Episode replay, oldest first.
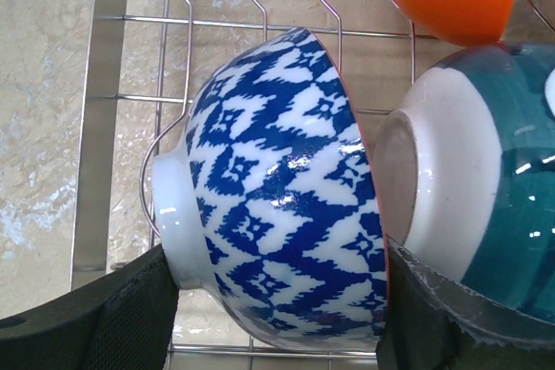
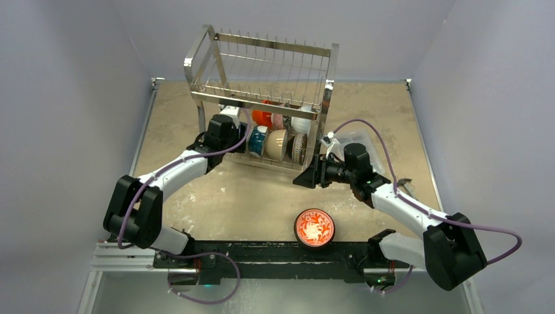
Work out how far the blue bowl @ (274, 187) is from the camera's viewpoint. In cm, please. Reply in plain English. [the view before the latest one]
About 9.1 centimeters from the camera.
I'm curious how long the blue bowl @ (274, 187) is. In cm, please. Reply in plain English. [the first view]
8.2 centimeters.
